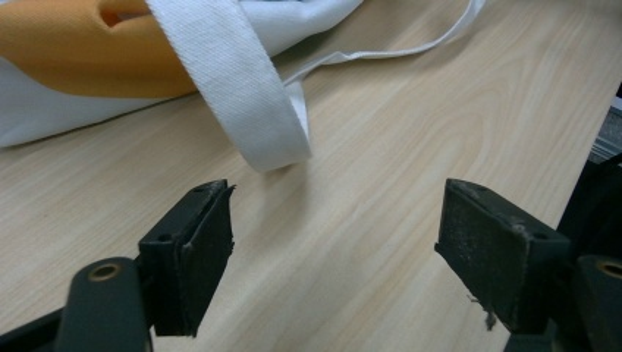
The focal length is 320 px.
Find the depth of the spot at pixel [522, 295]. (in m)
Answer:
0.07 m.
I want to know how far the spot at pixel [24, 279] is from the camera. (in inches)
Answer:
5 in.
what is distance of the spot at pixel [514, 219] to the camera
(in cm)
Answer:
7 cm.
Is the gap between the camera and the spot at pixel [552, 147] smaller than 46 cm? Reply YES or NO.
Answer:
YES.
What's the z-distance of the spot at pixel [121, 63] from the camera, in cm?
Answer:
14 cm.
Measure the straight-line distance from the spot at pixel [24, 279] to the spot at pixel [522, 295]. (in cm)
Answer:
17 cm.
